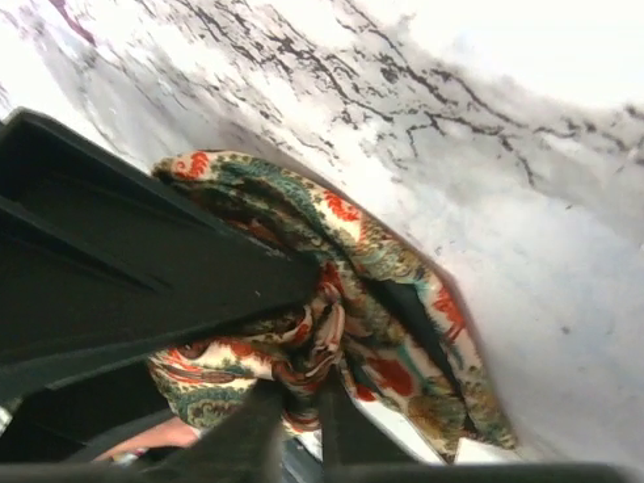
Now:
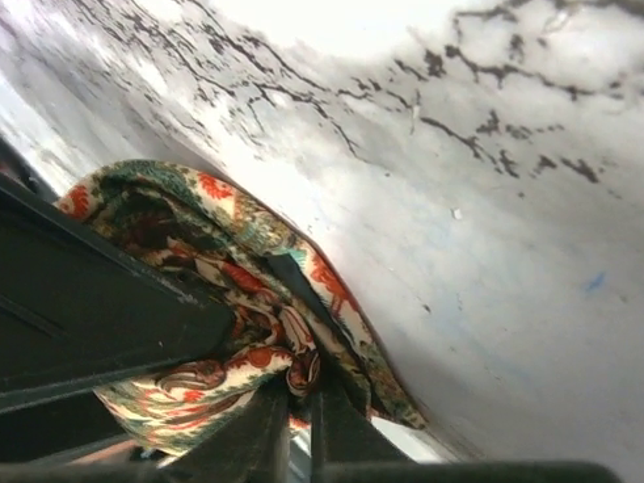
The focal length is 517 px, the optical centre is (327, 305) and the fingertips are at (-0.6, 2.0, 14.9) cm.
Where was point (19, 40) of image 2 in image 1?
[96, 47]
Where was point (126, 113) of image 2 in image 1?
[223, 126]
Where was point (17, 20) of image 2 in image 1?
[104, 28]
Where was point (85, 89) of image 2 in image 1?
[172, 100]
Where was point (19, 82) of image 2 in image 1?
[73, 86]
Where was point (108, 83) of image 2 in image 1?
[211, 96]
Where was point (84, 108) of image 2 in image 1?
[160, 117]
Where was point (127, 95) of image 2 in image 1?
[234, 109]
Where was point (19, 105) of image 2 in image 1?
[62, 108]
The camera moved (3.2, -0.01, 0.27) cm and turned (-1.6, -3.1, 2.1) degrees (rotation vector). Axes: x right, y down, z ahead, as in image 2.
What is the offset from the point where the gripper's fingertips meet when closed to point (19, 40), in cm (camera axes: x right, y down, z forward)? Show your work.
In image 1: (96, 47)
Lens distortion: small
Corrected for the turn = (96, 47) rotated by (1.6, 3.1, -2.1) degrees = (116, 43)
Parallax in x = 116 - 19 = 97 px
Pixels from centre = 116 - 327 = -211 px
Depth = (focal length · move right - pixels from centre · move ahead) / parallax = (517 · 3.2 - (-211) · 0.27) / 97 = (1654.4 - (-56.97)) / 97 = 1711.37 / 97 = 17.6 cm
Right of the camera ≈ -10.7 cm
Down from the camera ≈ -9.2 cm
Offset = (right, down, depth) - fingertips = (-10.7, -9.2, 17.6) - (-0.6, 2.0, 14.9) = (-10.1, -11.2, 2.7) cm
Would closing now pinch that exact spot? no
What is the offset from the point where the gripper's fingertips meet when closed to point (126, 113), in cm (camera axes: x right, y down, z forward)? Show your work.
In image 1: (223, 126)
Lens distortion: small
Corrected for the turn = (223, 126) rotated by (1.6, 3.1, -2.1) degrees = (244, 115)
Parallax in x = 244 - 126 = 118 px
Pixels from centre = 244 - 327 = -83 px
Depth = (focal length · move right - pixels from centre · move ahead) / parallax = (517 · 3.2 - (-83) · 0.27) / 118 = (1654.4 - (-22.41)) / 118 = 1676.81 / 118 = 14.2 cm
Right of the camera = (x - centre x) · depth / focal length = (126 - 327) · 14.2 / 517 = -5.5 cm
Down from the camera = (y - centre y) · depth / focal length = (113 - 305) · 14.2 / 517 = -5.3 cm
Offset = (right, down, depth) - fingertips = (-5.5, -5.3, 14.2) - (-0.6, 2.0, 14.9) = (-4.9, -7.3, -0.7) cm
Would closing now pinch that exact spot? no
